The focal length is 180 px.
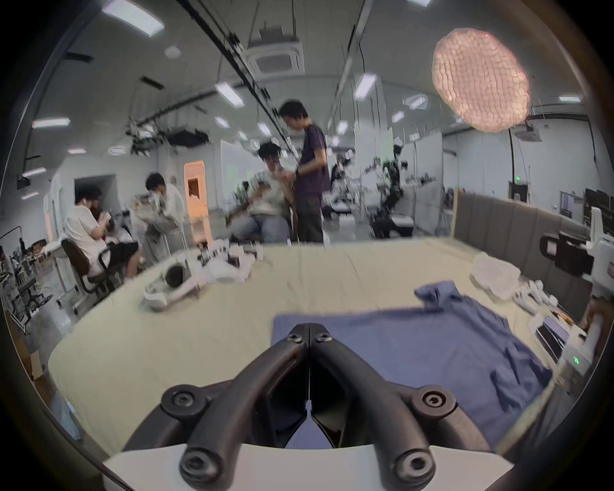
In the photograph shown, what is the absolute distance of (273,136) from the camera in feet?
21.724

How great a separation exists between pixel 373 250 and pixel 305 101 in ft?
23.780

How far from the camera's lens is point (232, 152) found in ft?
20.333

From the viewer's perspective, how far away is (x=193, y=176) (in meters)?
5.919

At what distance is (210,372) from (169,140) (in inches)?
301.44

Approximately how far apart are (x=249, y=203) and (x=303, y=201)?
56.1 cm

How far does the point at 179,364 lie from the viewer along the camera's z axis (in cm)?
28.0

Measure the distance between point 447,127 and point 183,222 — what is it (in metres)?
9.668

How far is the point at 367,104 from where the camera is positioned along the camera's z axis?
474.7cm

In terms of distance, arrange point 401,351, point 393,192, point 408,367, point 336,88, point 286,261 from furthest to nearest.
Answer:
point 336,88 > point 393,192 > point 286,261 > point 401,351 > point 408,367

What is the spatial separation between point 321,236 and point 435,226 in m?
2.219

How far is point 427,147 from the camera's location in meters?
2.397

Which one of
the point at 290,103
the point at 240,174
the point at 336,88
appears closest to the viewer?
the point at 290,103

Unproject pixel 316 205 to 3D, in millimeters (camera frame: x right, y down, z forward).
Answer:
(67, -317, 1400)

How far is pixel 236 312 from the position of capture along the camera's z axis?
47.8cm

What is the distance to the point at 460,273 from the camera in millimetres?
597

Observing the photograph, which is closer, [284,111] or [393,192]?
[284,111]

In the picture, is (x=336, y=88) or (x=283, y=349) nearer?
(x=283, y=349)

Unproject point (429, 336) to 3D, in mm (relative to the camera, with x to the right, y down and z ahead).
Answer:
(299, 223, 344)

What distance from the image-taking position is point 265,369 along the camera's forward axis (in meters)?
0.063

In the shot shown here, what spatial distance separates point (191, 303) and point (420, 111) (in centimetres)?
924.8

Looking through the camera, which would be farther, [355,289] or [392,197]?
[392,197]

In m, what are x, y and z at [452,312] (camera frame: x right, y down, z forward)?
(0.428, 0.197, 0.400)
